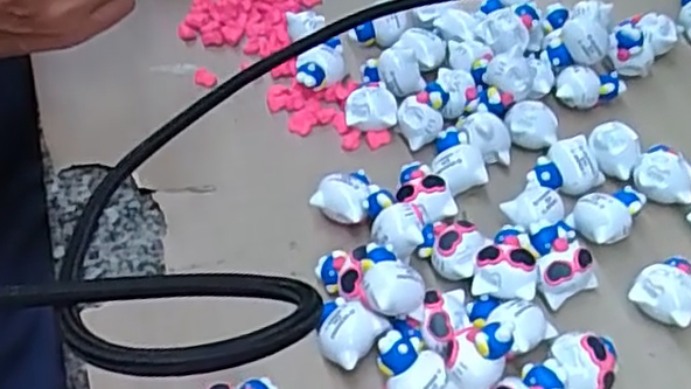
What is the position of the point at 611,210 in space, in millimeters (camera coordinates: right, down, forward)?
(114, 7, 343)

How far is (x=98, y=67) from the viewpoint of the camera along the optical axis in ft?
1.461

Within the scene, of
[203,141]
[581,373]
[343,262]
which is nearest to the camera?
[581,373]

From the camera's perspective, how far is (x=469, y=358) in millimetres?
292

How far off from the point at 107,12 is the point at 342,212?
15.9cm

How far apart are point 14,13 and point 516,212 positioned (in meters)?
0.247

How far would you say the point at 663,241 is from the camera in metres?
0.352

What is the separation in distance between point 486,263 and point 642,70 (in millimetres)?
166

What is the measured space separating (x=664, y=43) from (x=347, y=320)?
23.6 centimetres

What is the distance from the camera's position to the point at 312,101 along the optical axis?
0.415 m

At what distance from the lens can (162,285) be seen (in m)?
0.191

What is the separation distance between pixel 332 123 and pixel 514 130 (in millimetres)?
91

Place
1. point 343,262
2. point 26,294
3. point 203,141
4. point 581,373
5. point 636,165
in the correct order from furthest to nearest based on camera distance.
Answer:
1. point 203,141
2. point 636,165
3. point 343,262
4. point 581,373
5. point 26,294

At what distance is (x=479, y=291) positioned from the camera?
0.325 meters

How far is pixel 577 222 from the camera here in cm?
35.1

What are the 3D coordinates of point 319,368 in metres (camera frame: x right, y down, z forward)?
(-0.011, 0.071, 0.324)

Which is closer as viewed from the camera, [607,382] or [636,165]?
[607,382]

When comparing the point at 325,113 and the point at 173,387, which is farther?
the point at 325,113

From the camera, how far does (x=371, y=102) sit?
1.290 ft

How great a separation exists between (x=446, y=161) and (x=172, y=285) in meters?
0.200

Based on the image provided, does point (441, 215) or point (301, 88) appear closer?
point (441, 215)

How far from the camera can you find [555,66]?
40.6 cm

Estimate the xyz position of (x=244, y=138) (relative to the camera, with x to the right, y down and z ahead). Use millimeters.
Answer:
(-52, -29, 409)
